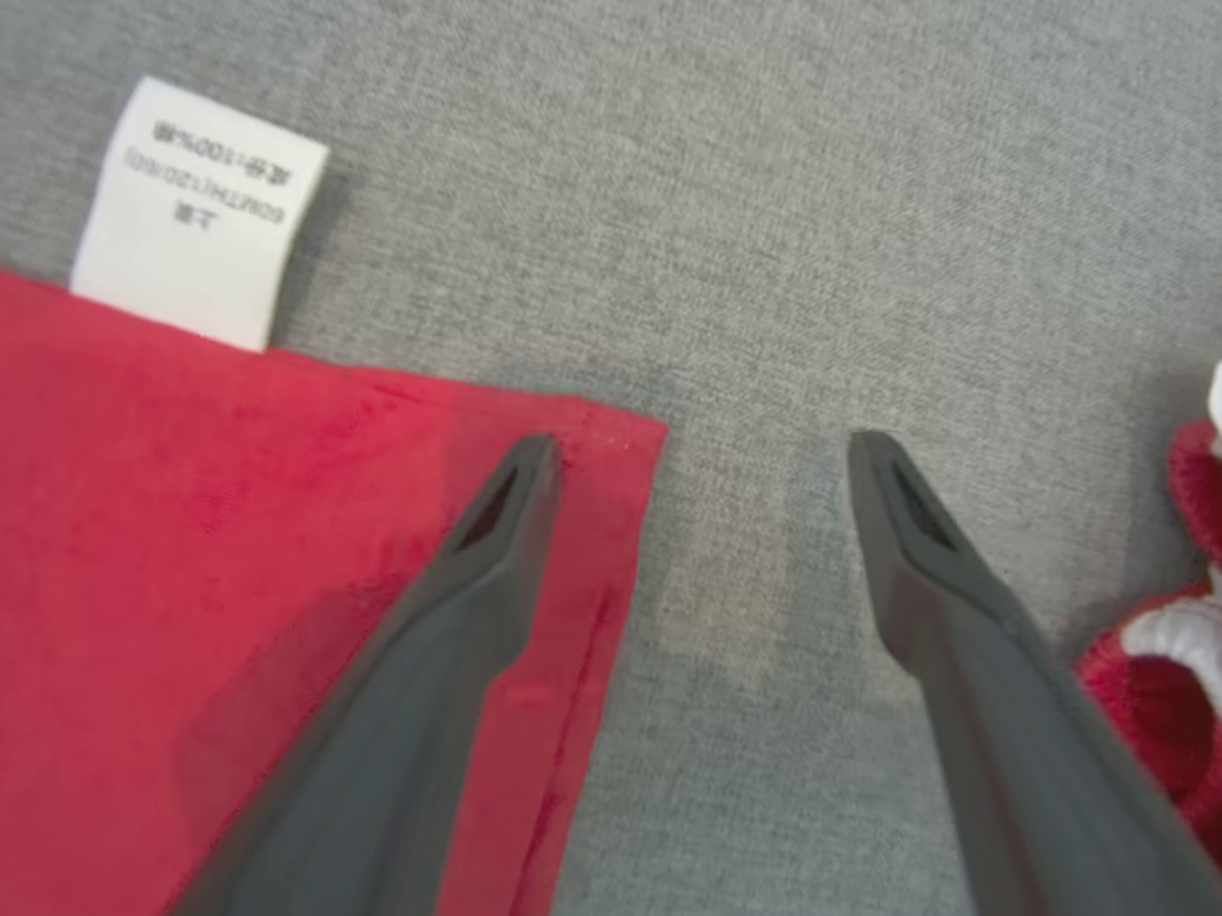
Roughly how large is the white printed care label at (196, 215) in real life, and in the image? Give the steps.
True size ≈ 3.0 cm
Opposite edges: (163, 320), (231, 109)
Size in the image = √((231 − 163)² + (320 − 109)²) = 222 px
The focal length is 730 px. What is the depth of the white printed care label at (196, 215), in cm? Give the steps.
Depth = focal length × true size / size in the image = 730 × 3.0 / 222 = 9.9 cm
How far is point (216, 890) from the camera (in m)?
0.051
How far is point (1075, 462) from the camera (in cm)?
13.9
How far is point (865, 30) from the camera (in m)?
0.134
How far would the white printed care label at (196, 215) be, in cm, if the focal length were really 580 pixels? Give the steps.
Depth = focal length × true size / size in the image = 580 × 3.0 / 222 = 7.8 cm
